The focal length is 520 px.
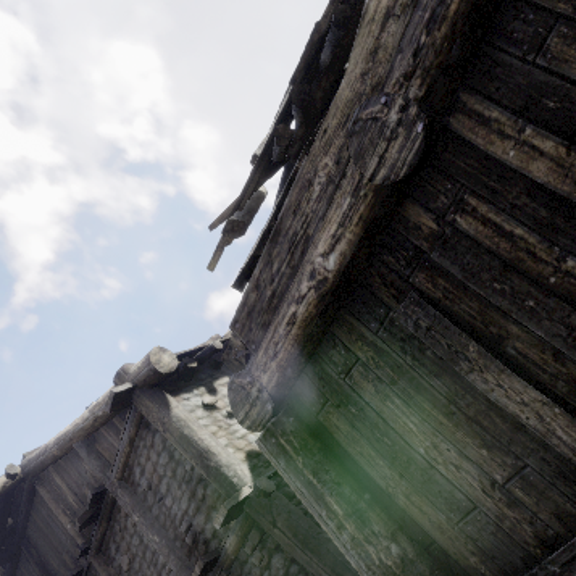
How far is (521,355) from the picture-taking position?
333 centimetres

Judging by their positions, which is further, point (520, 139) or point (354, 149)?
point (354, 149)

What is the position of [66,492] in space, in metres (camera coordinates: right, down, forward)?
(-5.17, 4.80, 11.23)

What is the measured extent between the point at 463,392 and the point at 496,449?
1.32ft

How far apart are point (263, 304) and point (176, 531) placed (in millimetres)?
6504

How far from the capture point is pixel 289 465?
4.21 meters

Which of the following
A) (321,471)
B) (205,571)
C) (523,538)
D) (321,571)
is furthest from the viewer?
(205,571)

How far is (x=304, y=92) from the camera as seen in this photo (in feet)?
16.9

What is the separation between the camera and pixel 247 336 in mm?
4666

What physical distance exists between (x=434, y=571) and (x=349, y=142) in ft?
10.2

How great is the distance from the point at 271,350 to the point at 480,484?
1.81 m

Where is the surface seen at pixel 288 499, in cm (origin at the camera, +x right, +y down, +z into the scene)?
(-2, 331, 792)

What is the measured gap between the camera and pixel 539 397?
3.21 m

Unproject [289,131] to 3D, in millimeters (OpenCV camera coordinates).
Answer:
(-12, -1566, 5385)

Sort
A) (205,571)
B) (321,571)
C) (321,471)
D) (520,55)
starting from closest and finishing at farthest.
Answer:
1. (520,55)
2. (321,471)
3. (321,571)
4. (205,571)

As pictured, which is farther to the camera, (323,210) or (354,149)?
(323,210)

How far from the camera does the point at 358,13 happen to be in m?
4.64

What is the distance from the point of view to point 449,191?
137 inches

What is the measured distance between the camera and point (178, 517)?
29.3 ft

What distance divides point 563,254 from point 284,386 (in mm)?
2290

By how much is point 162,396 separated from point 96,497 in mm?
3094

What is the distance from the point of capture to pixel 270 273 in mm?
4390
